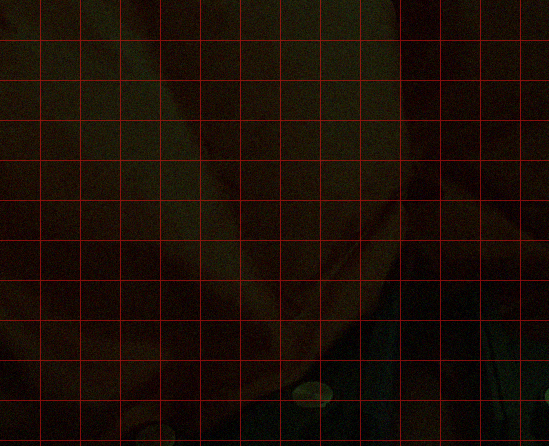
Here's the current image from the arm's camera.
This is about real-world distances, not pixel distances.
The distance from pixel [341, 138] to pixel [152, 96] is 3.4 centimeters.
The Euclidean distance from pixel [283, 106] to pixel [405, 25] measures 4.6 centimeters.
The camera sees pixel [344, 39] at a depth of 9.6 centimeters.
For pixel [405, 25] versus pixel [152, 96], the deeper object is pixel [405, 25].
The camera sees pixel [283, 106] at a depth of 8.7 centimeters.
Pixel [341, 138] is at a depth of 9.1 centimeters.
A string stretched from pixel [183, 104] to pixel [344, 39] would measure 3.5 centimeters.
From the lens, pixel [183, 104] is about 8.6 centimeters away.
